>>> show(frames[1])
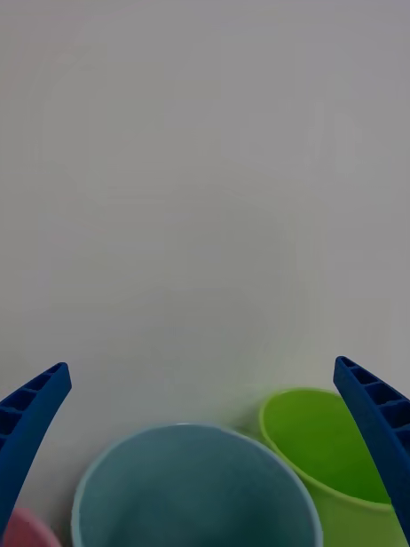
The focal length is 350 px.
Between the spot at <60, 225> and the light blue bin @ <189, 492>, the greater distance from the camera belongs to the light blue bin @ <189, 492>.
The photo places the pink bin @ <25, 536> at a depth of 21 centimeters.
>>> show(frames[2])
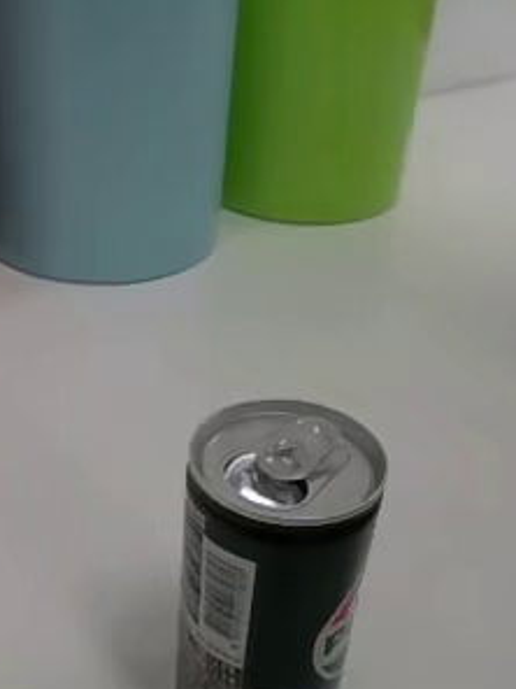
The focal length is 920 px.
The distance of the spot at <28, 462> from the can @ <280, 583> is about 19 centimeters.
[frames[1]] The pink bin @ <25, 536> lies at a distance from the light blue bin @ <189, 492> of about 15 centimeters.
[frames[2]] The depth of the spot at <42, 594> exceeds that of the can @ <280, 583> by 10 centimeters.
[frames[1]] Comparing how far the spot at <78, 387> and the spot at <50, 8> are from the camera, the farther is the spot at <78, 387>.
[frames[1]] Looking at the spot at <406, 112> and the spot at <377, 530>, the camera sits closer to the spot at <377, 530>.
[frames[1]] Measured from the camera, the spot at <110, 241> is 25 centimeters away.
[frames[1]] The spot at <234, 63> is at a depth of 27 centimeters.
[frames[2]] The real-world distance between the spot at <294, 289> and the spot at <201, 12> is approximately 16 centimeters.
